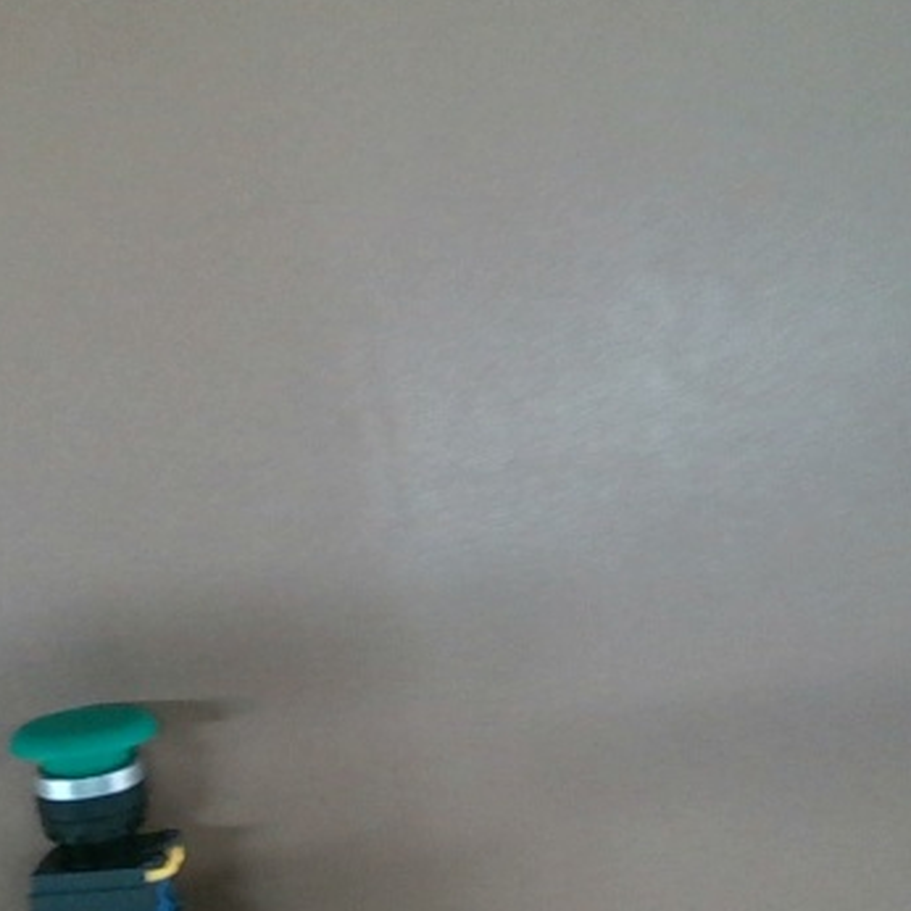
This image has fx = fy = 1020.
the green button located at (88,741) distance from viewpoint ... 26 cm
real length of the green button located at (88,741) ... 4 cm
